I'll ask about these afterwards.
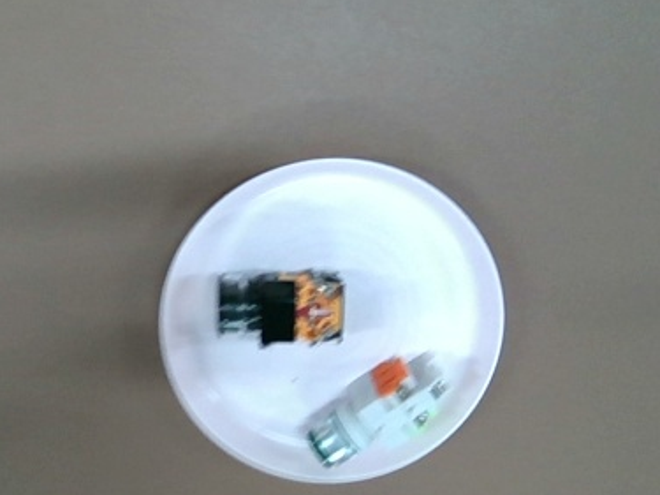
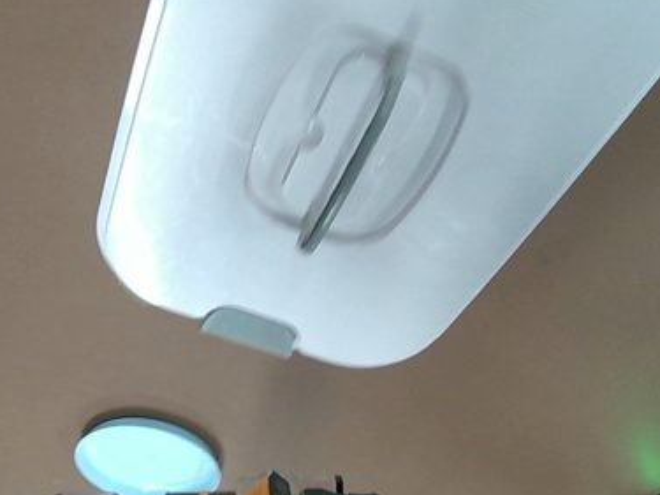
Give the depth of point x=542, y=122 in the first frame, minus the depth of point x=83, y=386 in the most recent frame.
-37.8 centimetres
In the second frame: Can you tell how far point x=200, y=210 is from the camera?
around 39.7 centimetres
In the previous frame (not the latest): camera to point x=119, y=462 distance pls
around 39.5 centimetres
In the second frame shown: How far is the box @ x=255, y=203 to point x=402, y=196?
around 8.3 centimetres
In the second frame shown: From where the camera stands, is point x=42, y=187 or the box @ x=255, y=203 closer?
the box @ x=255, y=203
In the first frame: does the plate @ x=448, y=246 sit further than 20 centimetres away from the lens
yep
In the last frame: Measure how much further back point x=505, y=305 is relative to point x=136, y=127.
around 29.4 centimetres
